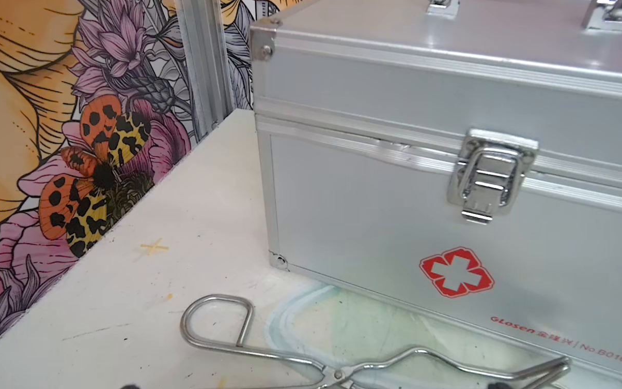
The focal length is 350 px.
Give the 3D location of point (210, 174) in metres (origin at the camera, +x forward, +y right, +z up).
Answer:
(0.366, -0.105, 0.019)

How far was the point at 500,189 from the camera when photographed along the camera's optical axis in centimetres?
15.7

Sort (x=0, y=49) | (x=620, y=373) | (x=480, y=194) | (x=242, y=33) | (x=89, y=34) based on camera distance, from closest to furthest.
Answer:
1. (x=480, y=194)
2. (x=620, y=373)
3. (x=0, y=49)
4. (x=89, y=34)
5. (x=242, y=33)

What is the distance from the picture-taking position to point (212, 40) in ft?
1.517

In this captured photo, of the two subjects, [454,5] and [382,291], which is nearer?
[454,5]

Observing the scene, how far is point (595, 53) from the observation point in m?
0.146

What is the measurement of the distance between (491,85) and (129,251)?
0.274 m

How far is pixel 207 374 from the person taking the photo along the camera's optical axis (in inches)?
8.05

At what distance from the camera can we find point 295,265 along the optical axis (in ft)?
0.838

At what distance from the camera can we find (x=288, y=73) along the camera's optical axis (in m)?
0.177

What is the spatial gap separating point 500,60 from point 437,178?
55 mm

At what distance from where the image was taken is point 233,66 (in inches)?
19.40

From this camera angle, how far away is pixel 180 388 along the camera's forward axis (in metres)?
0.198

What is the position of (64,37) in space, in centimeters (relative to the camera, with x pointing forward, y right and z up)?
(30.0, -20.5, 12.2)

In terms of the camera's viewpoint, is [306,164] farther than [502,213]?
Yes

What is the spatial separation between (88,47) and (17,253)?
0.176 metres

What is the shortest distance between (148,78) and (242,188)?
168 millimetres
